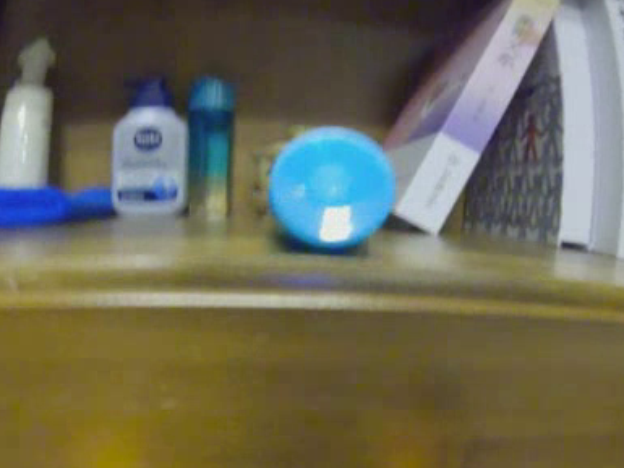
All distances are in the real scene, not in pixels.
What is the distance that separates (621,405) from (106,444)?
0.137 m

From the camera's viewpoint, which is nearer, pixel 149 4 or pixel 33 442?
pixel 33 442

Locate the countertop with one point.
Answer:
(188, 264)

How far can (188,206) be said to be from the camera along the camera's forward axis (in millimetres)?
441

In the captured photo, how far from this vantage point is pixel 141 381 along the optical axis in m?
0.102

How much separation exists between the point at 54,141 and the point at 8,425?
16.02 inches

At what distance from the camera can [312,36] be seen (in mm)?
470

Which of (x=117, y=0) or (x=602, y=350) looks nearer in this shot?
(x=602, y=350)

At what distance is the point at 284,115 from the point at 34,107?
0.218 m

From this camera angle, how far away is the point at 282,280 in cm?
10.9

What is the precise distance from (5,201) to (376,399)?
11.69 inches

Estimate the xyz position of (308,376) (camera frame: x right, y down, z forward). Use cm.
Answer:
(-0.1, 3.4, 10.7)

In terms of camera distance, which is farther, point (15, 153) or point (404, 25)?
point (404, 25)

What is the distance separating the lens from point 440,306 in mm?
110

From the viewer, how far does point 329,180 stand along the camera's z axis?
0.454 ft

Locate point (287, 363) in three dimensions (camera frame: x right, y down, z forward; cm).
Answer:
(-0.5, 3.1, 10.6)

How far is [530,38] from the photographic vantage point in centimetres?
30.4

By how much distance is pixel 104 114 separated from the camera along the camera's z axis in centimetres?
44.4
